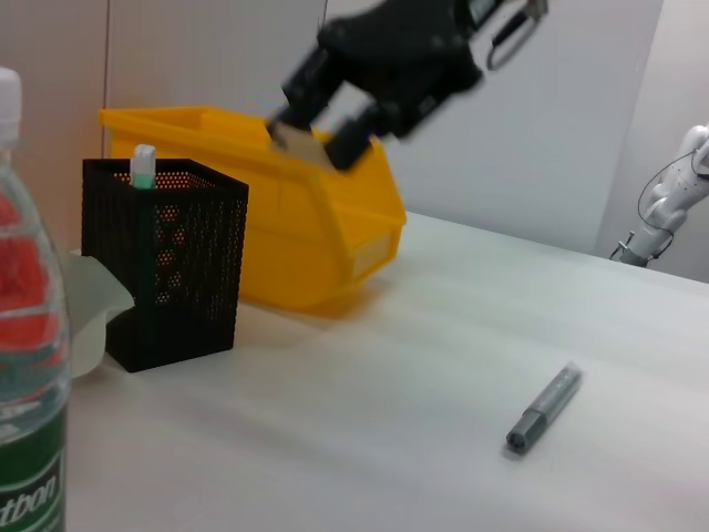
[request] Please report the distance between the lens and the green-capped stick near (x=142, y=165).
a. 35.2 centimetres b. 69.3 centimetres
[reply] a.
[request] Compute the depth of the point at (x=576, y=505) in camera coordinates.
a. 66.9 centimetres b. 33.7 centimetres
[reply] b.
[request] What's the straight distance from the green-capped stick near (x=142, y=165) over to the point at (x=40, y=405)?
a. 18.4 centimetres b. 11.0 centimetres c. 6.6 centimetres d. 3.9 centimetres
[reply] a.
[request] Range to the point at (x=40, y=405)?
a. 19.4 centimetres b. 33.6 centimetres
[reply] a.
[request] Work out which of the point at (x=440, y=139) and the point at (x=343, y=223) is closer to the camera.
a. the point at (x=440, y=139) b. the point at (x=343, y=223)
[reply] b.
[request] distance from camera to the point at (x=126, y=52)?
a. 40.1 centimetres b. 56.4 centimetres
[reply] b.
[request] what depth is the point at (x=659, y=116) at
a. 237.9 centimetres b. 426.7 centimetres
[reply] a.
